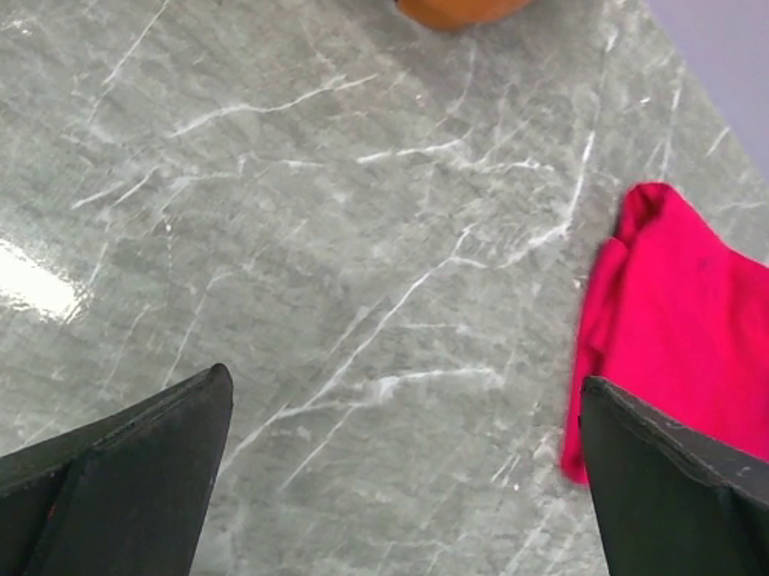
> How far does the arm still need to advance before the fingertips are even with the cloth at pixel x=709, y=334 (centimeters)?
23.8 centimetres.
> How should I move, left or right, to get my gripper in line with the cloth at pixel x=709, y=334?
Right.
